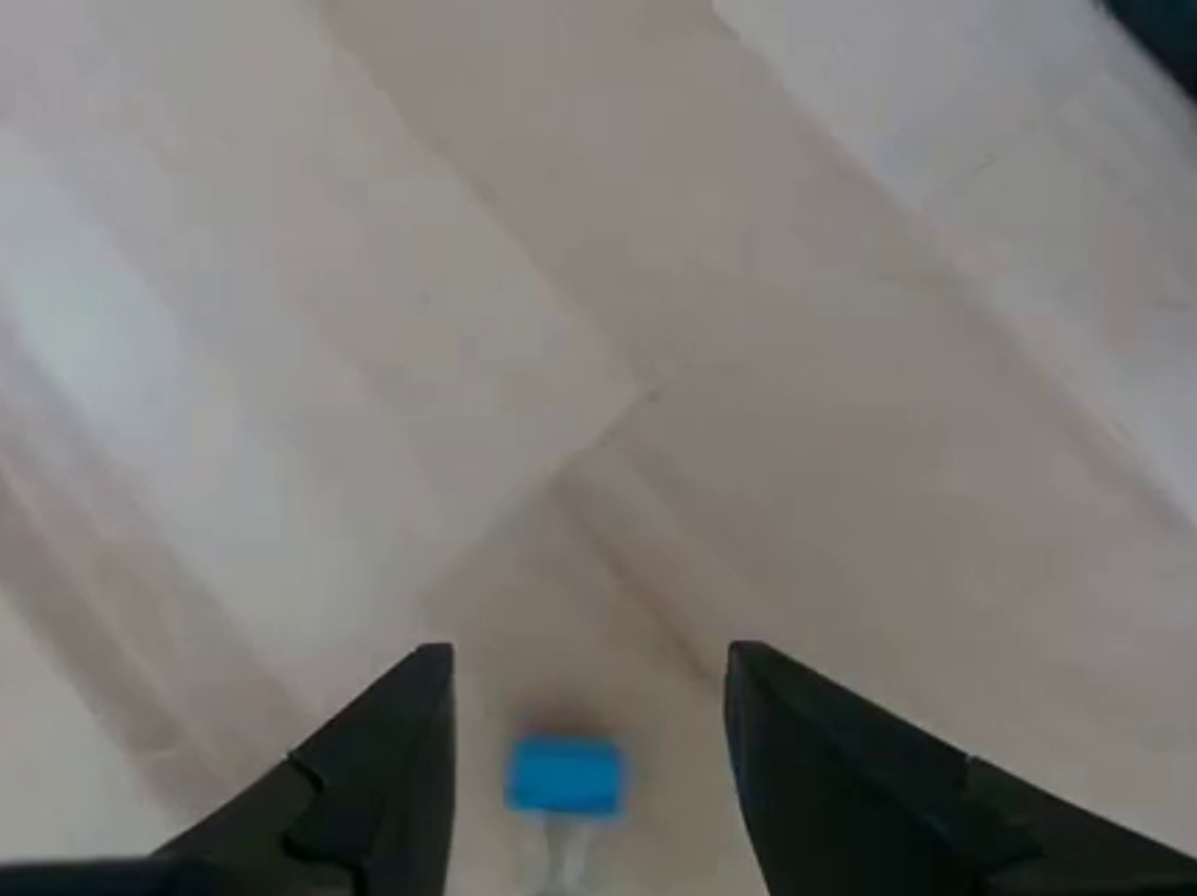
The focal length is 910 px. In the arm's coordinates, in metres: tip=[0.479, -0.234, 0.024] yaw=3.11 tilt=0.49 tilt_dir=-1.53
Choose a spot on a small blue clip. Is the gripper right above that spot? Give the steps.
Small blue clip: pixel (563, 779)
Going straight down, the gripper lands at: (588, 669)
Error right in the image ≈ -0.004 m
Error up in the image ≈ -0.014 m
Image right, in the arm's axes = (cos(yaw), sin(yaw)) = (cos(3.11), sin(3.11)) = (-1.000, 0.032)
Image up, in the arm's axes = (-sin(yaw), cos(yaw)) = (-0.032, -1.000)
Move = error right × image right + error up × image up = -0.004 × (-1.000, 0.032) + (-0.014) × (-0.032, -1.000) = (0.004, 0.014) m
Goal = tip + move = (0.479, -0.234) + (0.004, 0.014) = (0.483, -0.220) m
Length of the move = √(0.004² + 0.014²) = 0.015 m
Lined up (within 0.02 m)? 0.015 < 0.02, so yes
